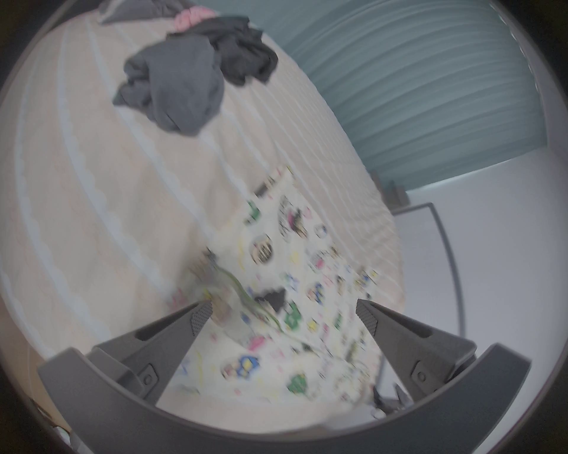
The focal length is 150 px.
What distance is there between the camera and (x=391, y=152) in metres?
1.182

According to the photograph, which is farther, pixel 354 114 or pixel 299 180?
pixel 354 114

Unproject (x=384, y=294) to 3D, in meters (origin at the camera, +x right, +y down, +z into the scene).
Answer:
(0.403, 0.266, 0.512)

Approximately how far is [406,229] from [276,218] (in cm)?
130.8

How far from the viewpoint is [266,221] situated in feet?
0.735

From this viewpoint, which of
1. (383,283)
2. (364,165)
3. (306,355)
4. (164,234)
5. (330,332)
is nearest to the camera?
(164,234)

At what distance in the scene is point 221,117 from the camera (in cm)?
21.4

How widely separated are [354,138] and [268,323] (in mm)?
1573

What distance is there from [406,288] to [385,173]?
3.784 feet

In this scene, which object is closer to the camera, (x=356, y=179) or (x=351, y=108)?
(x=356, y=179)

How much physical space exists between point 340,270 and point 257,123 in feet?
1.256

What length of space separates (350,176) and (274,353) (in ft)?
2.356

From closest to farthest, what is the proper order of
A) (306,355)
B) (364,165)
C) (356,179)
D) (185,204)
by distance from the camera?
(185,204) < (306,355) < (356,179) < (364,165)

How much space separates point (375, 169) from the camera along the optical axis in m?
1.375

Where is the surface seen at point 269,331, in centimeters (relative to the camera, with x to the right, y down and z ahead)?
(-1.8, 13.0, 16.9)

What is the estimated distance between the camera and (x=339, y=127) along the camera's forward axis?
2.840ft

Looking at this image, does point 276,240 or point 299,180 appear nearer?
point 276,240

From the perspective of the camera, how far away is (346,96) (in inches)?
38.57

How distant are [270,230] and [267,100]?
0.356 meters

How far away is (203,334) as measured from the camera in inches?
4.75

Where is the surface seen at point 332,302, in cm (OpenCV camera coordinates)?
(10.7, 16.4, 30.6)

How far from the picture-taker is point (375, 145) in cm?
119.4

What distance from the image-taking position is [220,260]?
0.167 m
